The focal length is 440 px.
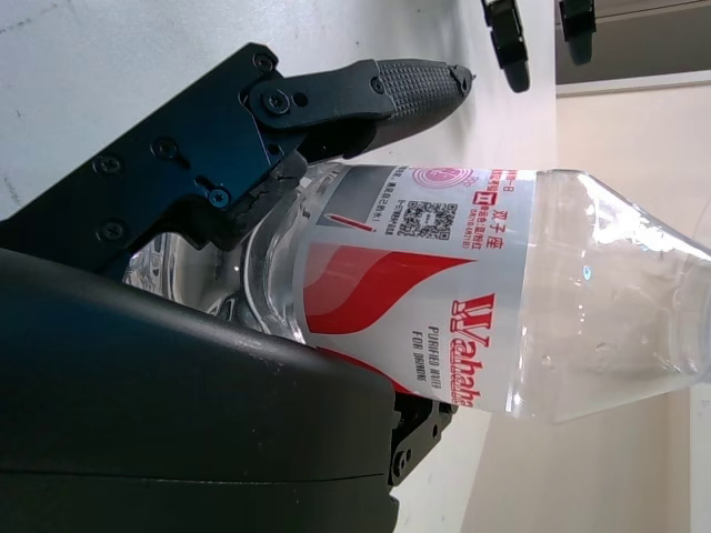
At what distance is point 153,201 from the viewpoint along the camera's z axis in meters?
0.070

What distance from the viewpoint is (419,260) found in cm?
8.8

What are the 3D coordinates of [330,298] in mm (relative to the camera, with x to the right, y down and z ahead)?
(-7, 7, 95)

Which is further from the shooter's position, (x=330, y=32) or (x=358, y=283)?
(x=330, y=32)

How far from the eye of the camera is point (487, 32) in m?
0.456

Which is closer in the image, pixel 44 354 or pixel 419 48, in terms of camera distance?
pixel 44 354

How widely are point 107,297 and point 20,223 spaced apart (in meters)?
0.022

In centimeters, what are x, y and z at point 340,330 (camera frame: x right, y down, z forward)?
(-0.5, 1.4, 9.6)

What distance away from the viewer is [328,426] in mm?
74

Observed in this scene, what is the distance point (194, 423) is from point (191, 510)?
11 mm

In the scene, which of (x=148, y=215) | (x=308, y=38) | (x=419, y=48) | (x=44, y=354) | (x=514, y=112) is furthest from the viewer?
(x=514, y=112)

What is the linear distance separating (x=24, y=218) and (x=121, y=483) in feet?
0.131

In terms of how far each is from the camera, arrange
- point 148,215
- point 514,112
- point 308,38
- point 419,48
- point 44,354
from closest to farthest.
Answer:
point 44,354, point 148,215, point 308,38, point 419,48, point 514,112

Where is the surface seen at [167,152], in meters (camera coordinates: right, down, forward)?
(-0.033, -0.019, 0.072)

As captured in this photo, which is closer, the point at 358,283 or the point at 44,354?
the point at 44,354

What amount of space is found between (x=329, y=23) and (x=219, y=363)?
0.217 m

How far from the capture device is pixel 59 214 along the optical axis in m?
0.064

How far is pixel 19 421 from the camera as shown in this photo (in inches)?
1.75

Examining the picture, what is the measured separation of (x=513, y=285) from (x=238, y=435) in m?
0.054

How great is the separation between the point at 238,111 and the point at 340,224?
0.031 m

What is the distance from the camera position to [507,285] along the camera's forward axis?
0.269 feet

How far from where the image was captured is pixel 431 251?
87 mm

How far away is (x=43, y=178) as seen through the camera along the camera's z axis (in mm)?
120
